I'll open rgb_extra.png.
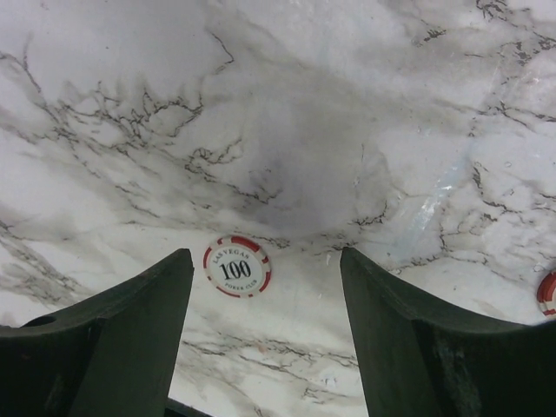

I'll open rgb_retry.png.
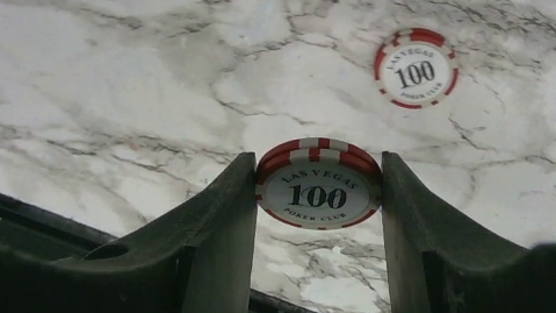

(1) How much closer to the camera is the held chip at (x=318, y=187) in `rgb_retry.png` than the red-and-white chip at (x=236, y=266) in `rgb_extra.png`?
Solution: 90 millimetres.
